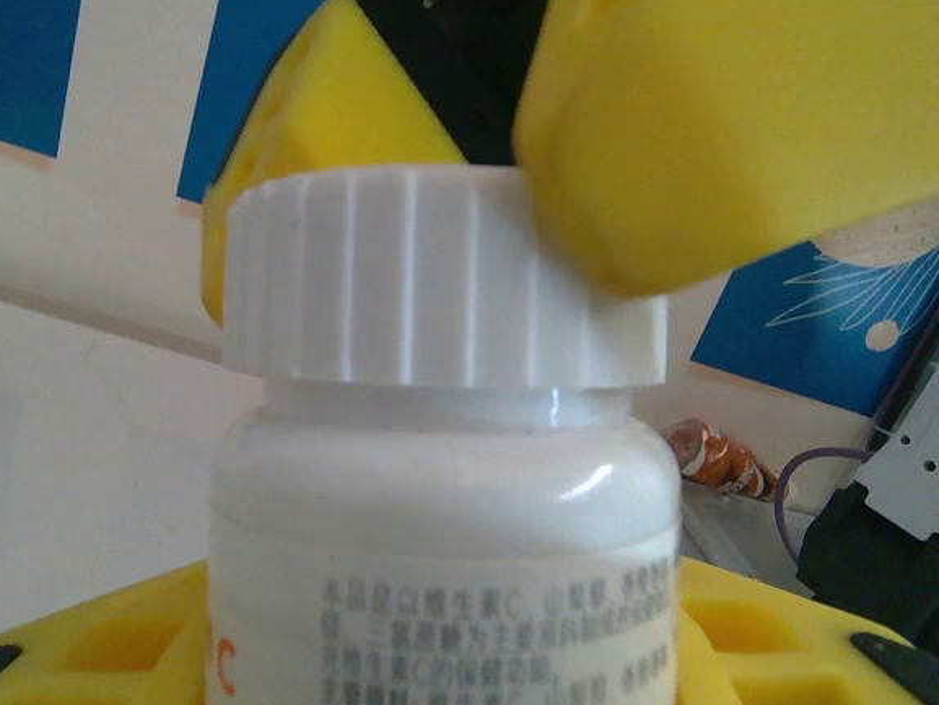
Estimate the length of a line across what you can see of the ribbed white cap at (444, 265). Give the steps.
Actual size ≈ 1.7 cm
Edges: (444, 166), (444, 386)
Apparent size = 386 − 166 = 220 px
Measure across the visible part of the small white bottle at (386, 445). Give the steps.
Actual size ≈ 4.1 cm
Edges: (225, 445), (664, 445)
Apparent size = 664 − 225 = 439 px
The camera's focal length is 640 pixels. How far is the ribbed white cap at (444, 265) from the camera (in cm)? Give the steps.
Depth = focal length × actual size / apparent size = 640 × 1.7 / 220 = 4.9 cm
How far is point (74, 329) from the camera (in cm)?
56.5
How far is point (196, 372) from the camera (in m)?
0.57
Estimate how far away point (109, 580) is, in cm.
32.8
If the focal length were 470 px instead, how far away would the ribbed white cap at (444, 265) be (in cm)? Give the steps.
Depth = focal length × actual size / apparent size = 470 × 1.7 / 220 = 3.6 cm
